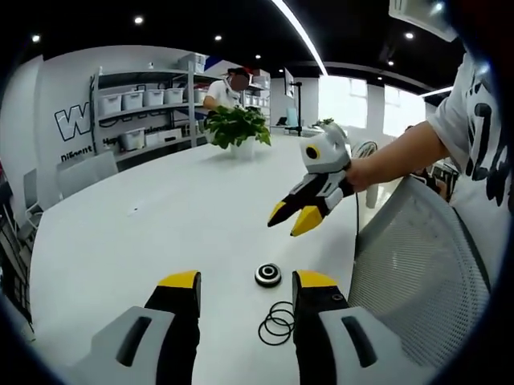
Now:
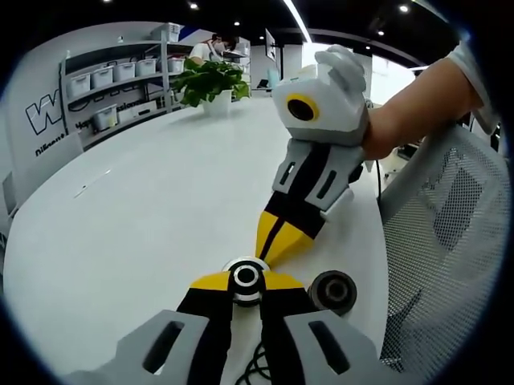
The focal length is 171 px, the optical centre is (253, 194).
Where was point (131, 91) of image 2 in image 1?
[158, 116]
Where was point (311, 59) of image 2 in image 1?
[327, 93]
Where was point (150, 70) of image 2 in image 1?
[177, 99]
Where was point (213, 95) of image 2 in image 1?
[240, 141]
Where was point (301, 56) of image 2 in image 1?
[318, 90]
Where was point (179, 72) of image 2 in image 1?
[204, 105]
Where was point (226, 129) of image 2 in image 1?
[252, 175]
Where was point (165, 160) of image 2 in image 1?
[207, 198]
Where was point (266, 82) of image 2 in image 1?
[285, 119]
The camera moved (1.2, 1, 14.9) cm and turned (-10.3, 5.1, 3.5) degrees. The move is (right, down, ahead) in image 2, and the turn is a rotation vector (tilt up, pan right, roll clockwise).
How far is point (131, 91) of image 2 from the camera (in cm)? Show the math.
In image 1: (158, 116)
Lens distortion: too large to triangulate
Depth by eye: about 175.3 cm
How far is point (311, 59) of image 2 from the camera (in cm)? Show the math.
In image 1: (327, 93)
Lens distortion: too large to triangulate
Depth by eye: about 369.3 cm
